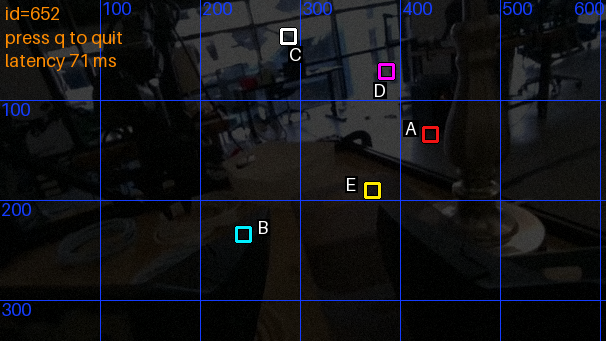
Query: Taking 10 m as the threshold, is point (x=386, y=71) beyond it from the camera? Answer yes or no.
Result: no
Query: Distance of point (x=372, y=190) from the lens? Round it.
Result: approximately 0.4 m
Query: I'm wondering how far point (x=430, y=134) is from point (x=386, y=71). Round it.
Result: approximately 1.8 m
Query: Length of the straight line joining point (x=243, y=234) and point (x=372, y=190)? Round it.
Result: approximately 0.3 m
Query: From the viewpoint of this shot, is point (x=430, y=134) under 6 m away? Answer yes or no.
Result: yes
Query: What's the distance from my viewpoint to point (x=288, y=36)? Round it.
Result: approximately 4.3 m
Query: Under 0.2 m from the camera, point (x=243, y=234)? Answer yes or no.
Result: yes
